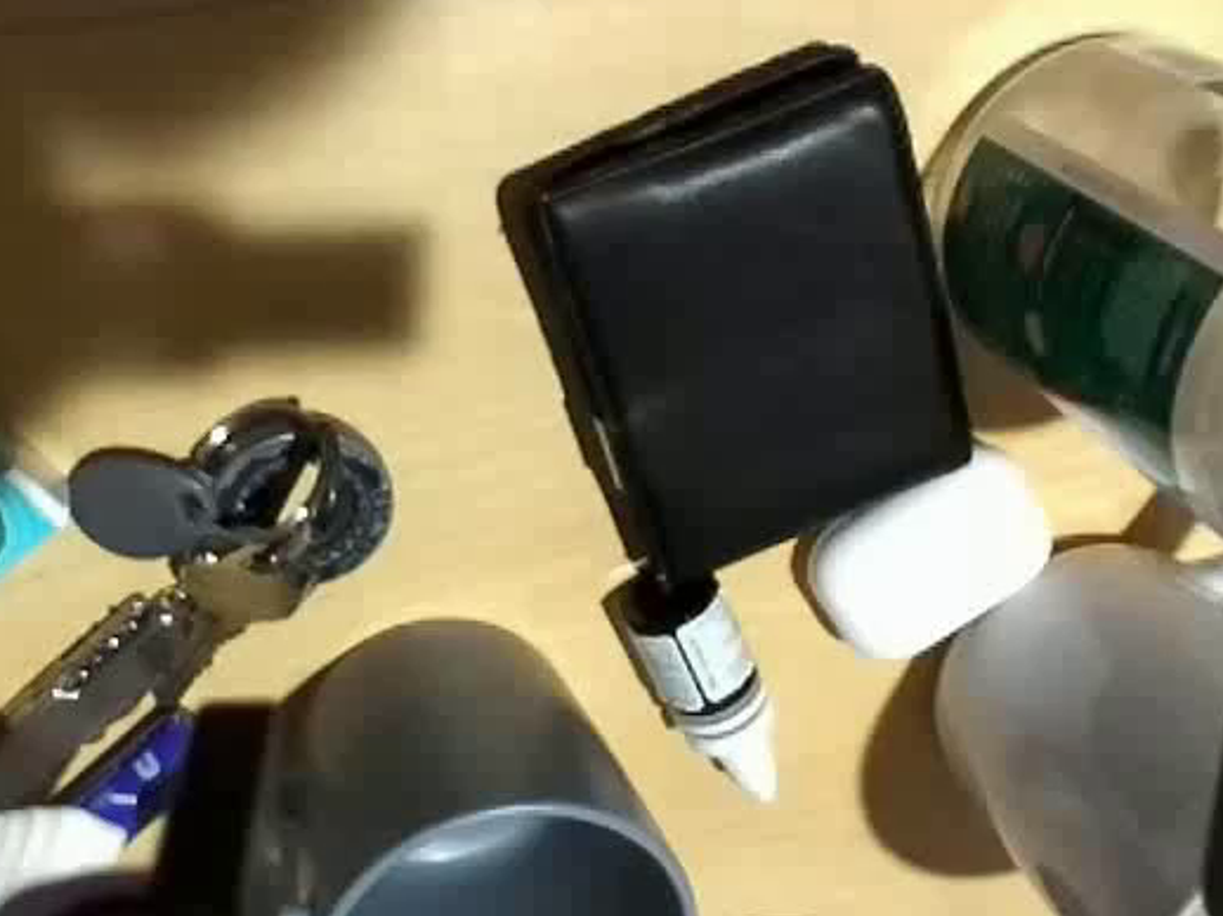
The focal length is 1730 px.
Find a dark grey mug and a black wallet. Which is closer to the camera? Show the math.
Dark grey mug: pixel (468, 891), depth ≈ 44.9 cm
Black wallet: pixel (721, 249), depth ≈ 37.9 cm
Compare the depths: 37.9 < 44.9
Closer: black wallet
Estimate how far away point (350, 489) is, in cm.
41.0
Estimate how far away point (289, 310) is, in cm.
39.6
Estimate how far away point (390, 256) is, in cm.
39.4
